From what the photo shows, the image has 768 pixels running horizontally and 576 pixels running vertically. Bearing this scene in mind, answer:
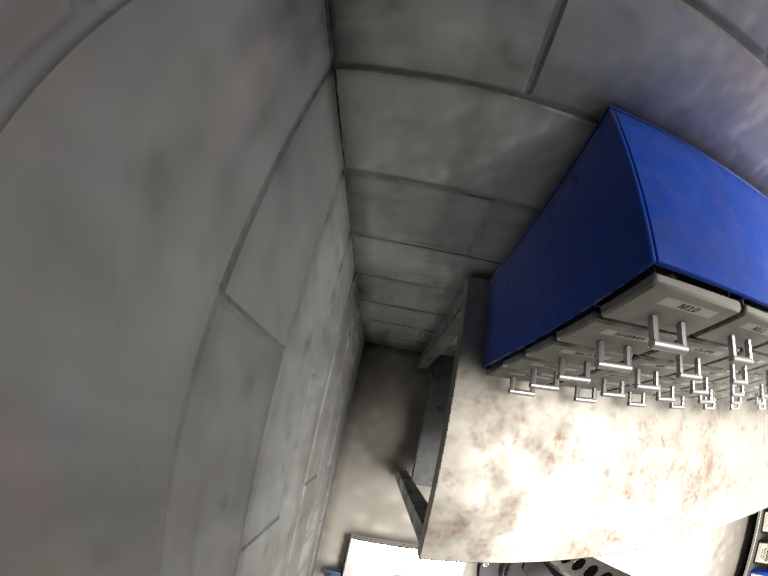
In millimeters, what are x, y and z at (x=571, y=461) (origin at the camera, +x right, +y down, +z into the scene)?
(391, 361, 574)

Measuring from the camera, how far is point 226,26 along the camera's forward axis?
0.458ft

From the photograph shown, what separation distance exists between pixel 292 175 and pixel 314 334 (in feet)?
0.962

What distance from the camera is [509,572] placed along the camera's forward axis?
1031 mm

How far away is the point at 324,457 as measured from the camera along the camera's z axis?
36.22 inches

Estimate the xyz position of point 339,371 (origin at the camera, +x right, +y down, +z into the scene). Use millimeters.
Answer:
(-122, 229, 914)

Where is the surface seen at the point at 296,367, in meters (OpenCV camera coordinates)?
(-0.123, 0.111, 0.460)

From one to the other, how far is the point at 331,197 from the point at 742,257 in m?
0.525

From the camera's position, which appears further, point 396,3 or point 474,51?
point 474,51

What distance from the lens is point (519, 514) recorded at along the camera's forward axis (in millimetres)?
536

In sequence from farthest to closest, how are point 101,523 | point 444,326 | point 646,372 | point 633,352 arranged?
point 444,326, point 646,372, point 633,352, point 101,523

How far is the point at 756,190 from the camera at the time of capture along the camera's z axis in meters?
0.262

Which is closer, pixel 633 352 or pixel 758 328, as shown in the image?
pixel 758 328

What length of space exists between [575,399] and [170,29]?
2.496 feet

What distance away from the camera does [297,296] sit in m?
0.408

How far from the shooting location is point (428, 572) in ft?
3.574

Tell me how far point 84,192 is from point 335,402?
36.96 inches

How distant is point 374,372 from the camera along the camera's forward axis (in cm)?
150.6

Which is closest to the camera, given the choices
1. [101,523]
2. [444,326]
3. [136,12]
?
[136,12]

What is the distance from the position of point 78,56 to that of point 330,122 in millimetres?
345

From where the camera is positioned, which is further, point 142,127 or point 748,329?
point 748,329

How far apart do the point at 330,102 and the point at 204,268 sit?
273 millimetres

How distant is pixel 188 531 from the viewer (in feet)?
0.620
